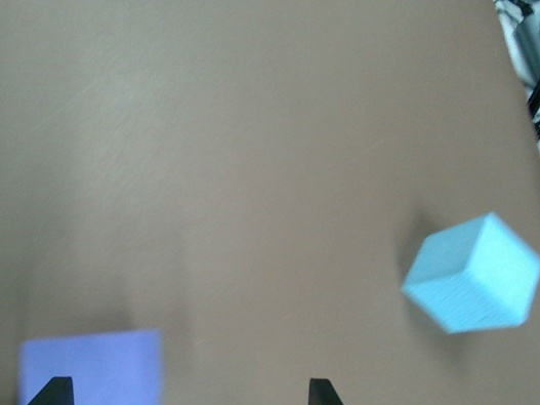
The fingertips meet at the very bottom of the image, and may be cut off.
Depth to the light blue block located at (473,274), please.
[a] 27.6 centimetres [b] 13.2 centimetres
[a] 27.6 centimetres
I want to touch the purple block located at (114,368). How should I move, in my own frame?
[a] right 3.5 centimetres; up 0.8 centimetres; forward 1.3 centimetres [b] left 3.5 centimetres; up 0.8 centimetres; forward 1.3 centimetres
[b] left 3.5 centimetres; up 0.8 centimetres; forward 1.3 centimetres
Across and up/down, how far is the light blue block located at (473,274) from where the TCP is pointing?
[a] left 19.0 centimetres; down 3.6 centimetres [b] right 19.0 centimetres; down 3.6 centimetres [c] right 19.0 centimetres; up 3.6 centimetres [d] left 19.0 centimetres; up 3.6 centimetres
[c] right 19.0 centimetres; up 3.6 centimetres
